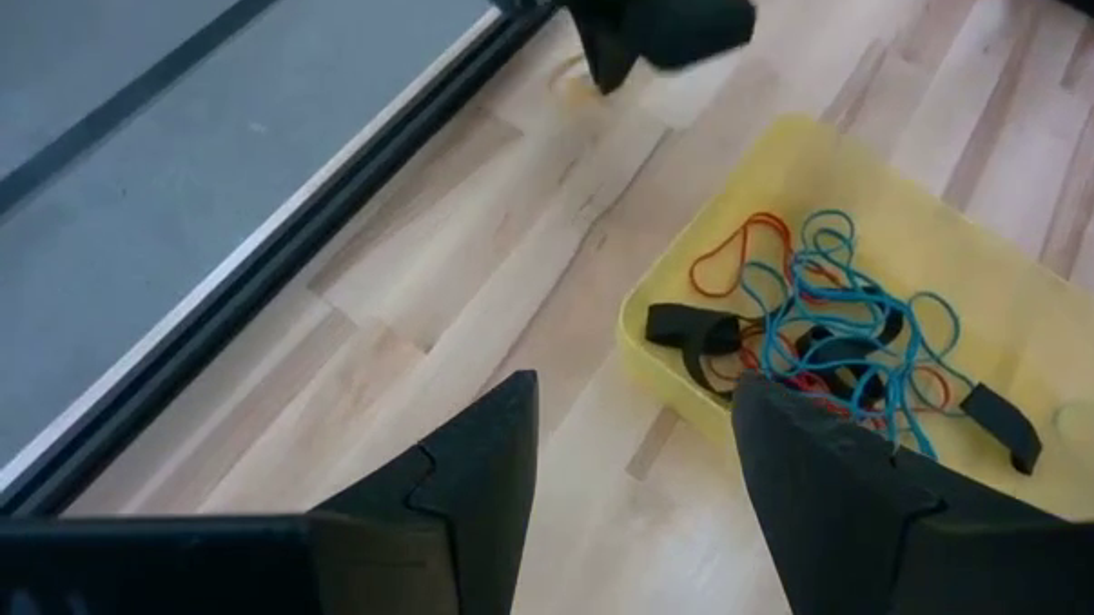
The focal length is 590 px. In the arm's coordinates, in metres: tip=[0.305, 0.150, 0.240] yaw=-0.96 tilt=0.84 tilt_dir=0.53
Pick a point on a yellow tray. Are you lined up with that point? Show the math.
Yellow tray: at (1049, 349)
Spot straight below the gripper: (570, 530)
Offset right in the picture ≈ 0.308 m
Offset up in the picture ≈ 0.108 m
Picture right, in the arm's axes = (cos(yaw), sin(yaw)) = (cos(-0.96), sin(-0.96)) = (0.574, -0.819)
Picture up, in the arm's axes = (-sin(yaw), cos(yaw)) = (0.819, 0.574)
Move = offset right × picture right + offset up × picture up = 0.308 × (0.574, -0.819) + 0.108 × (0.819, 0.574) = (0.265, -0.190) m
Goal = tip + move = (0.305, 0.150) + (0.265, -0.190) = (0.570, -0.040) m
Length of the move = √(0.265² + (-0.190)²) = 0.326 m
Lined up (within 0.02 m)? 0.326 ≥ 0.02, so no
